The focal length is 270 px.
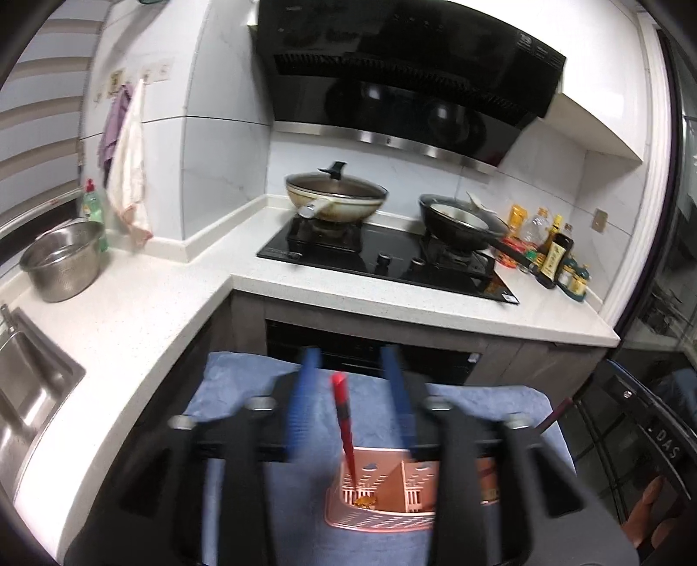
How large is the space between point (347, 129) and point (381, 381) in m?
0.839

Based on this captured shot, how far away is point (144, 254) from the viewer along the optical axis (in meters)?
0.570

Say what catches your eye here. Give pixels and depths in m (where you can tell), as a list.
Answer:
- blue cloth [244,383]: 0.397 m
- steel bowl [62,261]
- red chopstick [342,417]
- pink slotted utensil holder [379,520]

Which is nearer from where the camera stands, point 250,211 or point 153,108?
point 153,108

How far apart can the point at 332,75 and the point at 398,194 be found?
54.1 centimetres

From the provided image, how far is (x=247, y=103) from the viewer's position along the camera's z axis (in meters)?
0.660

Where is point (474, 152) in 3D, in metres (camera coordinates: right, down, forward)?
(0.465, -0.486, 0.836)

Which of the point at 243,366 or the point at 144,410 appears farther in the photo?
the point at 243,366

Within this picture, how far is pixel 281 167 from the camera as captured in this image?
3.331ft

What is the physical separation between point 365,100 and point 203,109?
0.529 metres

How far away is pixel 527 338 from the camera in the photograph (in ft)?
2.015

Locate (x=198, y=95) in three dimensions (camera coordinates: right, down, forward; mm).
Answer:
(-343, -427, 426)

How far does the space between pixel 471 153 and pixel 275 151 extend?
77.6 centimetres

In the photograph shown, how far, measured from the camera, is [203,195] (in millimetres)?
603

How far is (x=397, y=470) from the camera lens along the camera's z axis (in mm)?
219

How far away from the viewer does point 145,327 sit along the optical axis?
0.371 m

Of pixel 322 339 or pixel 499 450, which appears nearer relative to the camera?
pixel 499 450

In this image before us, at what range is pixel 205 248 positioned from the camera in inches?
25.62
